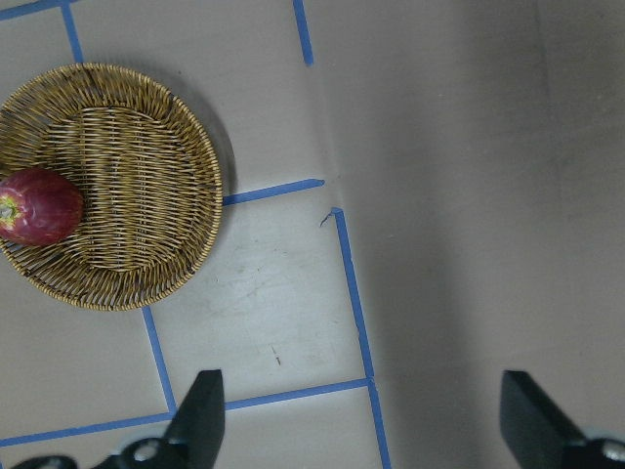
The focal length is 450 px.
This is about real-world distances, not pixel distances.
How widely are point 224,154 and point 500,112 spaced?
29.4 cm

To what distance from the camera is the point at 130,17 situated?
46.6 cm

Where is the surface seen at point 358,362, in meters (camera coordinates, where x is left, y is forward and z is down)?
(-0.048, 0.514, 0.147)

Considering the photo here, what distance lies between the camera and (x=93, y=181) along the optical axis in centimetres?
48.5

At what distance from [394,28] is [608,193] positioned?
28.7cm

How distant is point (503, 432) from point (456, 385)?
1.311 feet

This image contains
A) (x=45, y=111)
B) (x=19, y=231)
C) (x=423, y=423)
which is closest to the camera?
(x=19, y=231)

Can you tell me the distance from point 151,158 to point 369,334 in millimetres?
306

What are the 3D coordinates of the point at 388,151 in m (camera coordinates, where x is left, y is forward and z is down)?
(-0.076, 0.480, -0.087)

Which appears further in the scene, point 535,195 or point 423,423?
point 423,423

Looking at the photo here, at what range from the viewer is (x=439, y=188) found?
0.484 metres

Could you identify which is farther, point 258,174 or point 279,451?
point 279,451

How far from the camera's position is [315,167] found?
19.05 inches

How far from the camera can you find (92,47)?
0.471m

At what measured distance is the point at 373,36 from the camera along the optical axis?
1.522 ft

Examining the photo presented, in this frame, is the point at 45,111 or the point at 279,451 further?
the point at 279,451

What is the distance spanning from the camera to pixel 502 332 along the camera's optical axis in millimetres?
506

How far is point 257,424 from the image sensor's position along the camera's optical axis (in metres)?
0.528

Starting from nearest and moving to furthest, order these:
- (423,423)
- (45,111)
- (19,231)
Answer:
(19,231), (45,111), (423,423)

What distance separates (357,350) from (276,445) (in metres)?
0.151

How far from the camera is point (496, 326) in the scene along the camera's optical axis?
1.656ft

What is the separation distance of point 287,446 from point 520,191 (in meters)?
0.391

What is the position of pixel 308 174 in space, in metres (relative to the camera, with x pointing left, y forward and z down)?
(0.009, 0.485, -0.064)
